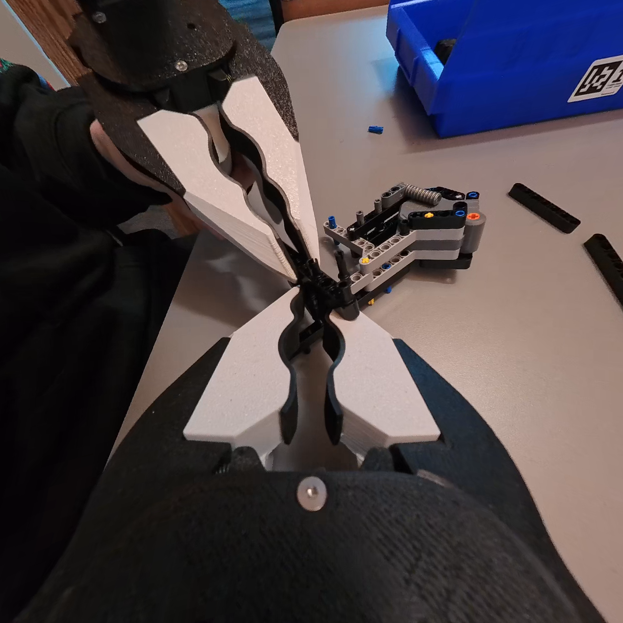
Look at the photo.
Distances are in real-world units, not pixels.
[request] What is the distance between the spot at pixel 98,0 and the spot at pixel 404,324, measured point to point?
[reply] 23 cm.
[request] How far is the spot at pixel 404,324 from me, looking through this camera?
[reply] 17 cm.
[request] Who is nearer to the camera, the spot at pixel 98,0 or the spot at pixel 390,437?
[reply] The spot at pixel 390,437.
[request] How much farther into the scene does the spot at pixel 528,192 lie than the spot at pixel 28,358?
[reply] 3 cm.
[request] What's the range from the camera to the spot at pixel 311,63?
[reply] 39 cm.
[request] Work out how far the spot at pixel 282,32 is from the camera's viewpoint.
[reply] 47 cm.
[request] Kindly provide the distance between the spot at pixel 390,437 and the spot at pixel 311,63.
[reply] 51 cm.
